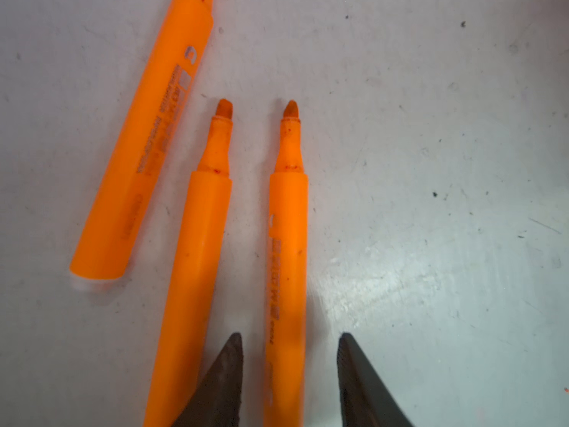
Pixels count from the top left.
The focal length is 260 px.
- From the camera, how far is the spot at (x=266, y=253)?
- 10.5cm
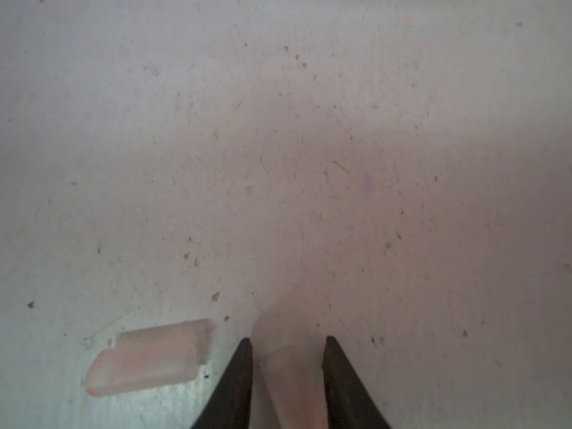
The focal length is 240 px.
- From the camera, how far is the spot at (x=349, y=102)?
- 10.9cm
